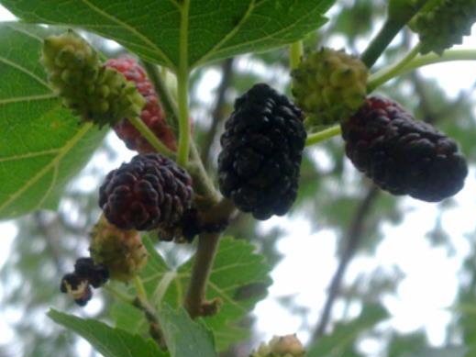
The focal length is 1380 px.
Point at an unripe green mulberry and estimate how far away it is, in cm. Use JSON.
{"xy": [88, 82], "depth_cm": 22.8}
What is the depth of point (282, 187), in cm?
23.1
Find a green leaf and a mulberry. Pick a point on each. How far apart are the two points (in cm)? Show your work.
Green leaf: pixel (223, 284), depth ~ 29.8 cm
Mulberry: pixel (261, 152), depth ~ 22.9 cm
Difference in the image plane ~ 2.8 cm
Depth difference = 29.8 - 22.9 = 6.9 cm
Total distance = sqrt(difference in the image plane**2 + depth difference**2) = sqrt(2.8**2 + 6.9**2) = 7.4 cm
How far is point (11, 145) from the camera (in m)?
0.271
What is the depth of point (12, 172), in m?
0.277
